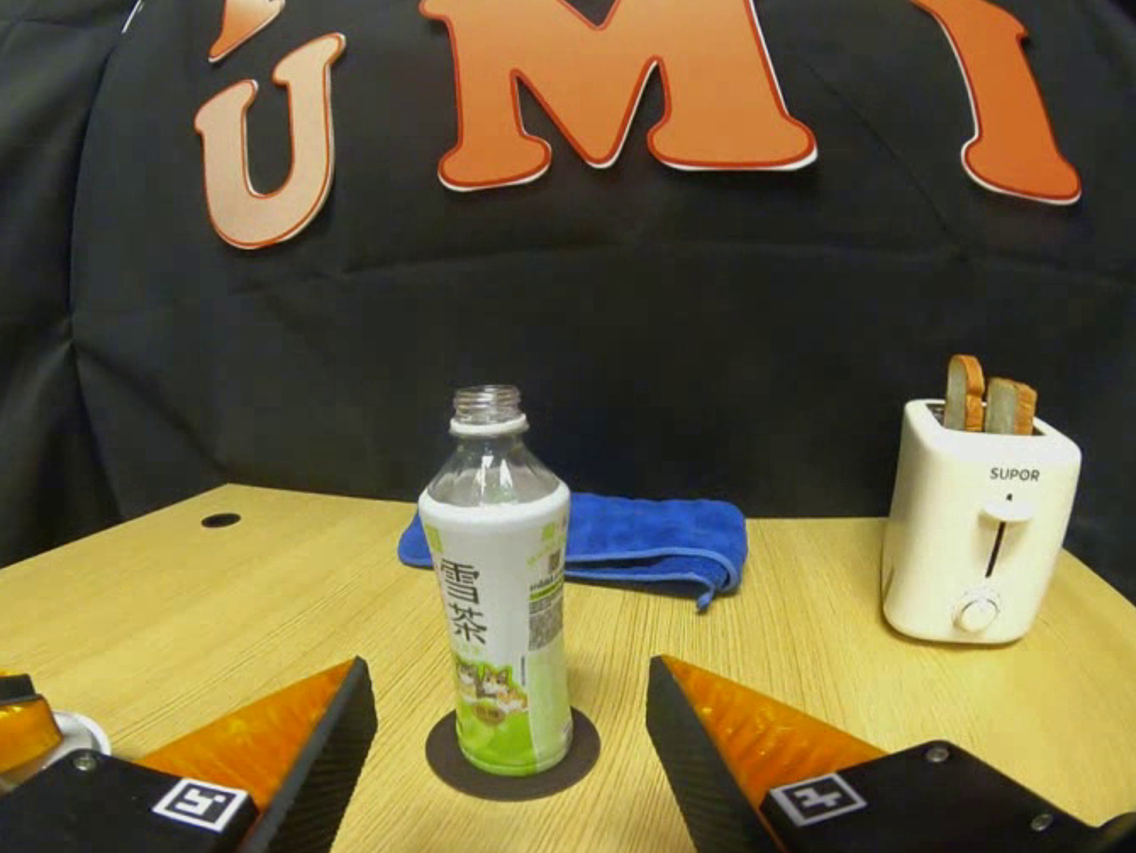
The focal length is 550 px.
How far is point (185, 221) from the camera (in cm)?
62.7
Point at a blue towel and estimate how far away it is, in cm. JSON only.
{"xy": [638, 541], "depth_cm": 41.6}
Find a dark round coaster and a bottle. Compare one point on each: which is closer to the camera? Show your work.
Dark round coaster: at (478, 782), depth ≈ 21.9 cm
Bottle: at (494, 502), depth ≈ 18.3 cm
Comparison: 18.3 < 21.9
Closer to the camera: bottle
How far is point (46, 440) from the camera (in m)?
0.692
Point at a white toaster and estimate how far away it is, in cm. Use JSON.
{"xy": [946, 553], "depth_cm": 24.9}
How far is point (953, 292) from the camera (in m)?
0.337
